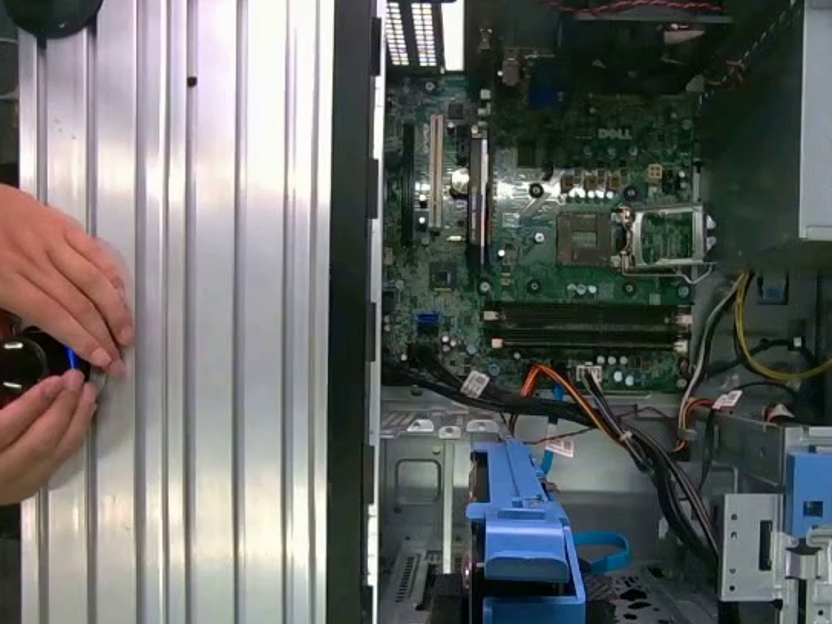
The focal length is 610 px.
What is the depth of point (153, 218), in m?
0.491
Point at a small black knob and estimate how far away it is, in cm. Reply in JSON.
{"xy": [23, 368], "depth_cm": 43.8}
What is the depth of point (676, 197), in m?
0.480
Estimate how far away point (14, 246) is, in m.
0.444
